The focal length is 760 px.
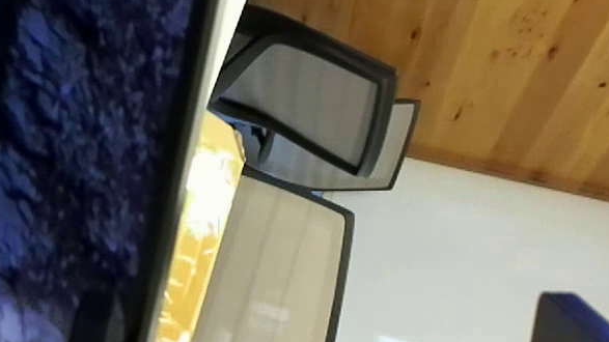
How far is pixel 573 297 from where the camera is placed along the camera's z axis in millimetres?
156

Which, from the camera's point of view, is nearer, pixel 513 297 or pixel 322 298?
pixel 322 298

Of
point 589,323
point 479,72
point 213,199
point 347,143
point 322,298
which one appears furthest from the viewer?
point 479,72

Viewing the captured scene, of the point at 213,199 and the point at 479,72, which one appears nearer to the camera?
the point at 213,199

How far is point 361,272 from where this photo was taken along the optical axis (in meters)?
2.133

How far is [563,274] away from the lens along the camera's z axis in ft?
7.049

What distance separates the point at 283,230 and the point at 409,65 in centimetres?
90.8

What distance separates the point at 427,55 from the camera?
191.6 cm

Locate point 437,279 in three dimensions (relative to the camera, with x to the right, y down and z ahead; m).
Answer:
(0.351, 0.297, 2.131)

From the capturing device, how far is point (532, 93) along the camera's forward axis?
1925mm

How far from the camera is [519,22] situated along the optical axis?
5.871ft

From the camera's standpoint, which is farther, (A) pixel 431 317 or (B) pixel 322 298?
(A) pixel 431 317

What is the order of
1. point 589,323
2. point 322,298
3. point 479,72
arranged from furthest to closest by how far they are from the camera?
1. point 479,72
2. point 322,298
3. point 589,323

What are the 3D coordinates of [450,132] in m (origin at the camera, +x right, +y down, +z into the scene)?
(0.369, -0.097, 2.080)

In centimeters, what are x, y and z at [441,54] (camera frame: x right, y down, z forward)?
(31.2, -27.1, 190.0)

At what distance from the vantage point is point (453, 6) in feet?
5.897

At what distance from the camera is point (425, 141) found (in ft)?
6.976

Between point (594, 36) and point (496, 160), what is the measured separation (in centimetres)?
44.5

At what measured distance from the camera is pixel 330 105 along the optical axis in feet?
4.536

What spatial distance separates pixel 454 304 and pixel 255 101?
3.166ft

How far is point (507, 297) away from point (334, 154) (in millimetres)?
904

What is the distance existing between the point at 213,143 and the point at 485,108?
137.9cm

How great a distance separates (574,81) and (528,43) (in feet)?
0.493
